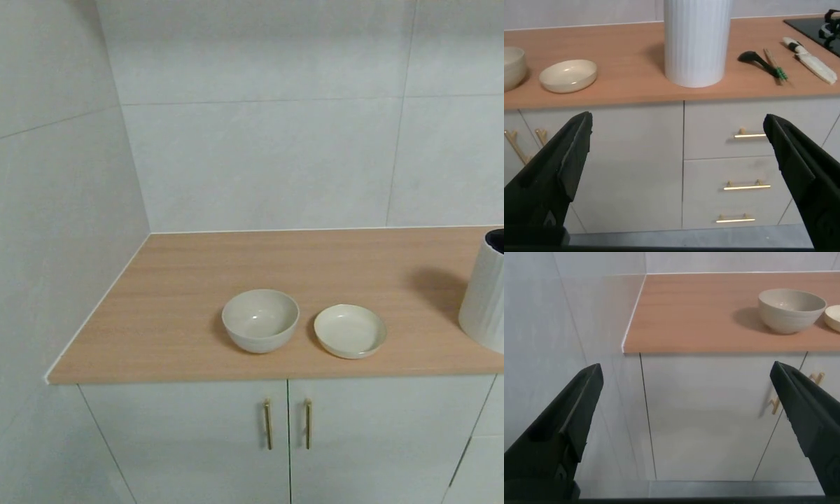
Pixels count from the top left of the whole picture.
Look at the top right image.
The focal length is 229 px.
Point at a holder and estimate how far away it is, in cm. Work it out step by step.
Pixel: (696, 40)
Edges: (664, 43), (727, 43)
Apparent size = 727 - 664 = 63 px
Real size ≈ 11.9 cm
Distance from the camera = focal length * real size / apparent size = 229 * 11.9 / 63 = 43.3 cm
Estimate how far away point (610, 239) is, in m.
0.911
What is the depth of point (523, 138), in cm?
52.2
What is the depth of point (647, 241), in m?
0.897
